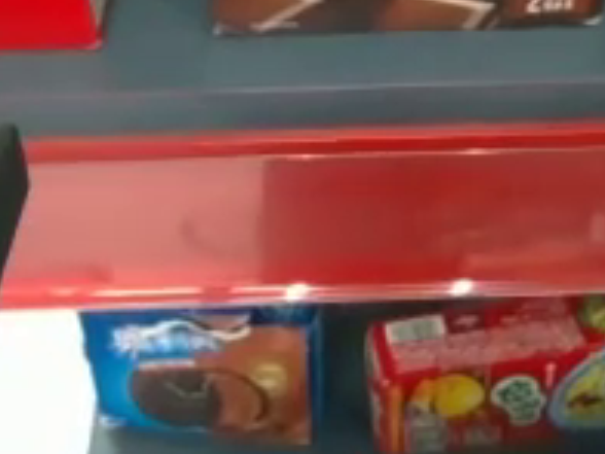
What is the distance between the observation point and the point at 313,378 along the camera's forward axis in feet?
1.929

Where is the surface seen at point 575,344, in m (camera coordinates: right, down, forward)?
(0.151, 0.064, 0.554)

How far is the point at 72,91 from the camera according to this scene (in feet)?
0.762

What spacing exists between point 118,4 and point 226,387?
37.5cm

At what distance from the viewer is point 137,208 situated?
0.234m

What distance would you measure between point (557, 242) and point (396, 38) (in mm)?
61

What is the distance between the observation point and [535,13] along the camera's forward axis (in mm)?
234

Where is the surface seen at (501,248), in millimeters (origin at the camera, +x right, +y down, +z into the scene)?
(47, 5, 236)

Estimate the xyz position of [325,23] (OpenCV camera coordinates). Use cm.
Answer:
(0.6, -4.8, 23.7)

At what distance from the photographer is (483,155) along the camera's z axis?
223 mm

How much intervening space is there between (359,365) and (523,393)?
10.8 centimetres

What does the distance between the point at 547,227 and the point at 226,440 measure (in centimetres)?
42.2

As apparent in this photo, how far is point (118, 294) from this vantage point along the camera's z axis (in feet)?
0.808

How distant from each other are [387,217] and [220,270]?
0.042 metres

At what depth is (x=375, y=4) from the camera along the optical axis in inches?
9.15

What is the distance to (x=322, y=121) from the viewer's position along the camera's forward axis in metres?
0.231

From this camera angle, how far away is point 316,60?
9.22 inches
